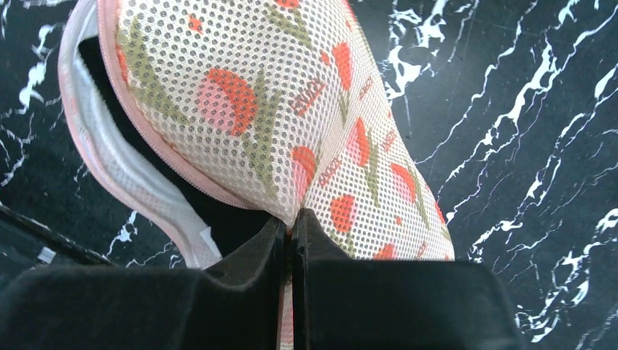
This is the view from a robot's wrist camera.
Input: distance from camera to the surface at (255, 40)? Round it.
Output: The surface at (255, 40) sits about 14 centimetres away.
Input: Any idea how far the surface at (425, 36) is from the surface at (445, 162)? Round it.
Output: Just about 10 centimetres.
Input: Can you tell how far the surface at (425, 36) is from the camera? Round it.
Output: Close to 23 centimetres.
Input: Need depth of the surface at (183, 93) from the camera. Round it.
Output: 13 centimetres from the camera.
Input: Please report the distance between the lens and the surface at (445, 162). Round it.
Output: Roughly 25 centimetres from the viewpoint.
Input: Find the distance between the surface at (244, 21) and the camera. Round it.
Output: It's about 14 centimetres away.
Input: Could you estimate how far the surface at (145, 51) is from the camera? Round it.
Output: 13 centimetres.
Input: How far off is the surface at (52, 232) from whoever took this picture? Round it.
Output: That's 22 centimetres.
